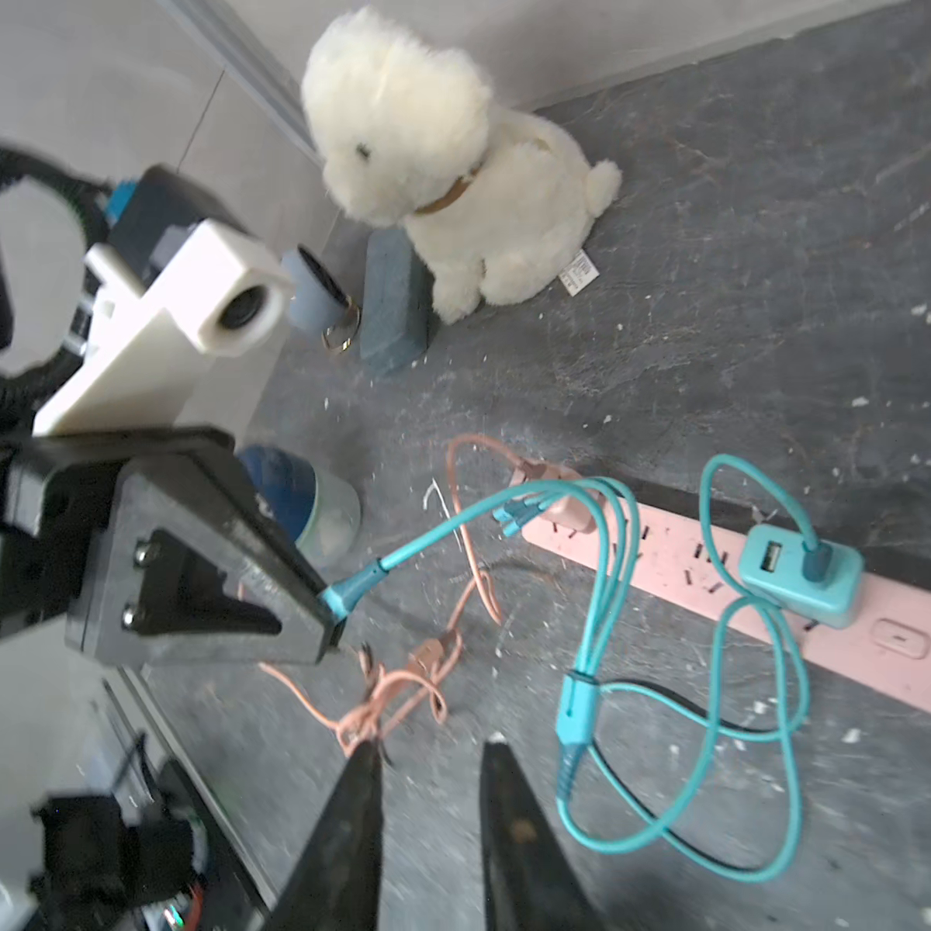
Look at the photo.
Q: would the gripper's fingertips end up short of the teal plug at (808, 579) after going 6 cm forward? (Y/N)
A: Y
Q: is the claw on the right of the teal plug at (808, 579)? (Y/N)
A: N
